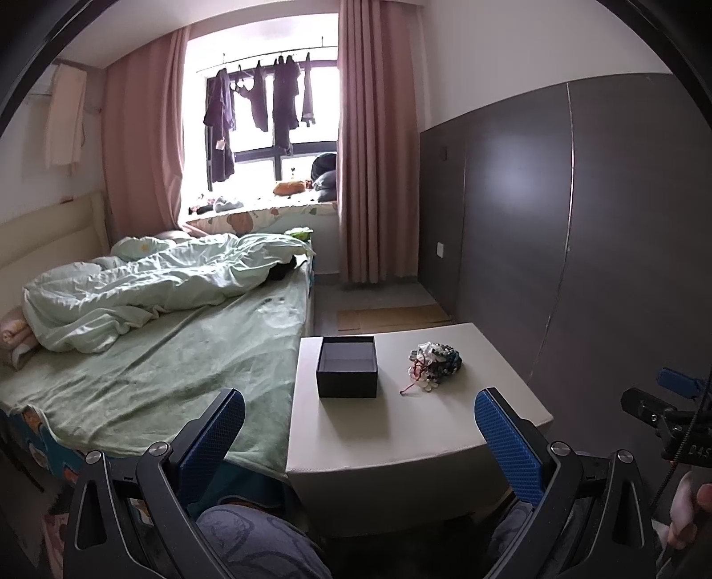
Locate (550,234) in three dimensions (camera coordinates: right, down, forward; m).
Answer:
(0.626, -0.242, 0.704)

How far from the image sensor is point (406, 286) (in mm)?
2067

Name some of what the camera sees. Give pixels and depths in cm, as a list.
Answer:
- bed (156, 356): 54.5 cm
- low white table (401, 428): 39.2 cm
- open black box (347, 366): 45.4 cm

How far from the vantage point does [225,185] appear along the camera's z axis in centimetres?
246.6

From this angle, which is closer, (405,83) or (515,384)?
(515,384)

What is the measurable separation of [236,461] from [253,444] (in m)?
0.044

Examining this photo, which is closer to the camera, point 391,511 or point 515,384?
point 391,511

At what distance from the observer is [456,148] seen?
1223 millimetres

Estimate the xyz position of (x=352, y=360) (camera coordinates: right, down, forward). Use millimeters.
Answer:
(-10, 90, 471)

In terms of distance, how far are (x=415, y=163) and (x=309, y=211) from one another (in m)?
0.853

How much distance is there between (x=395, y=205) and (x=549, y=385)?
1.519 metres

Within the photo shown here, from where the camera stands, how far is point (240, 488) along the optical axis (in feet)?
1.035

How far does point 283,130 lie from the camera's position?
1.910 m

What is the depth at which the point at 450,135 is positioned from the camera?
1.260m

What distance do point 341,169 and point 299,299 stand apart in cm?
118.8

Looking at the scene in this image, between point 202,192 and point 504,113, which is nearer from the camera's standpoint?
point 504,113

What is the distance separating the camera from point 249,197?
2313mm

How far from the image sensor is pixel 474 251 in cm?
123.8
